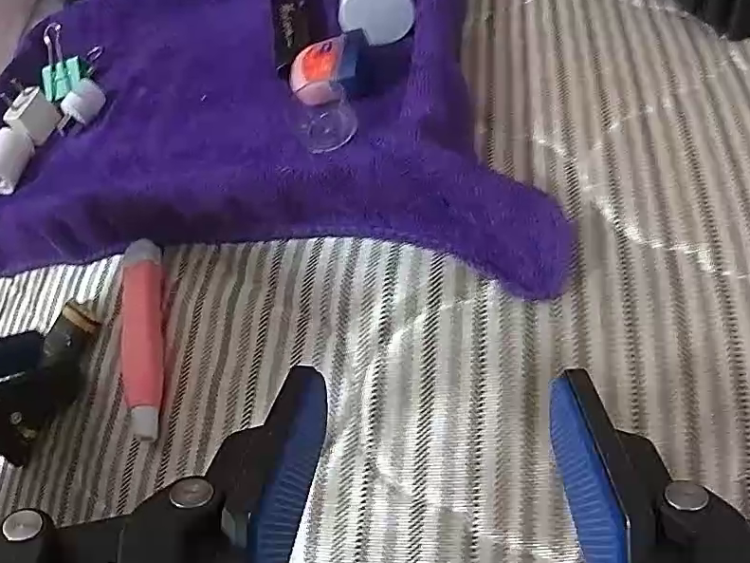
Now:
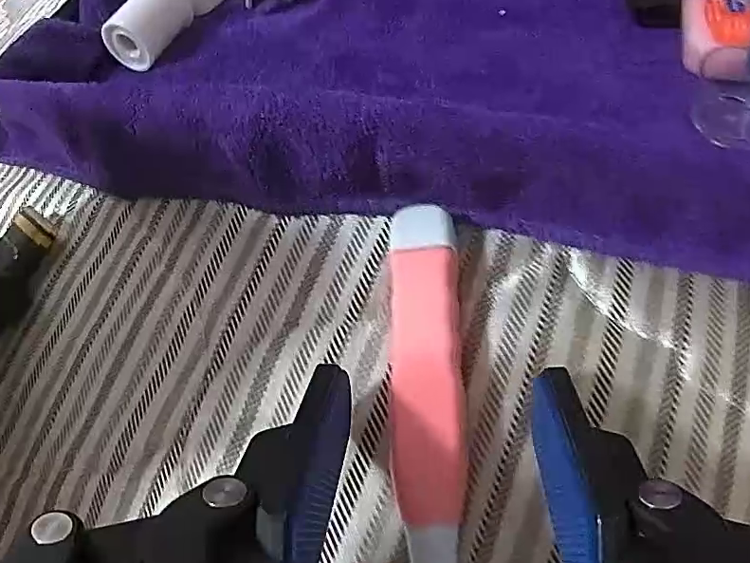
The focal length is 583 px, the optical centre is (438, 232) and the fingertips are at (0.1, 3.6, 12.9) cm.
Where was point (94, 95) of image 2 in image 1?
out of view
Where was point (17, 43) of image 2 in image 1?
out of view
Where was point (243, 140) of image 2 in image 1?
[48, 226]
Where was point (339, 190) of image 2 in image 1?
[109, 242]
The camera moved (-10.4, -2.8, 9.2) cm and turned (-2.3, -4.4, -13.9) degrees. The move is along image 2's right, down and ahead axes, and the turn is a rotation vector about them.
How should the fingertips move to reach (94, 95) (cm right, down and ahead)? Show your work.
Match in image 1: out of view, so can't triangulate
Estimated depth ≈ 16.1 cm
Right of the camera ≈ -11.1 cm
Down from the camera ≈ -4.4 cm
From the fingertips = (right, down, depth) − fingertips = (-11.1, -4.4, 16.1) − (0.1, 3.6, 12.9) = (-11.2, -8.0, 3.2) cm
Between the fingers? no
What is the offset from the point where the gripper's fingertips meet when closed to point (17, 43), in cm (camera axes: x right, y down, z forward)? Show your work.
Match in image 1: out of view, so can't triangulate
Estimated depth ≈ 19.6 cm
Right of the camera ≈ -18.4 cm
Down from the camera ≈ -8.3 cm
From the fingertips = (right, down, depth) − fingertips = (-18.4, -8.3, 19.6) − (0.1, 3.6, 12.9) = (-18.5, -11.9, 6.7) cm
Between the fingers? no
